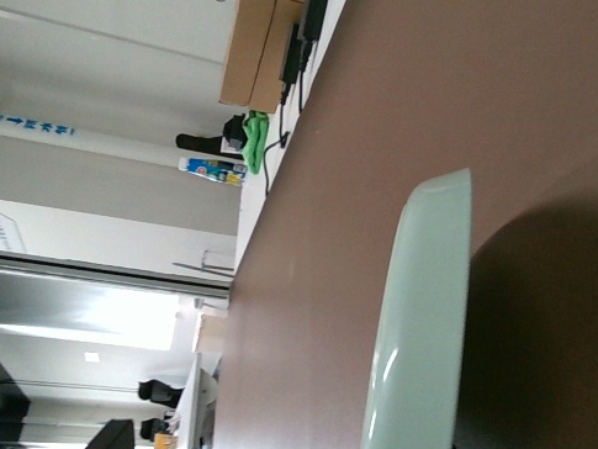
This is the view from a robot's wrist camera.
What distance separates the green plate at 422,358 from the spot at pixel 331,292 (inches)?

That's roughly 13.9 inches.

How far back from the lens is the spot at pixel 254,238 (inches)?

Its depth is about 41.4 inches.

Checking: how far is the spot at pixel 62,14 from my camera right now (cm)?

Close to 260.1 centimetres.

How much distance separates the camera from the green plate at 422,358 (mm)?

Around 135 millimetres.

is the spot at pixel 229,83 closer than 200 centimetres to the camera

Yes

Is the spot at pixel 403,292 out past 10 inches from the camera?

No

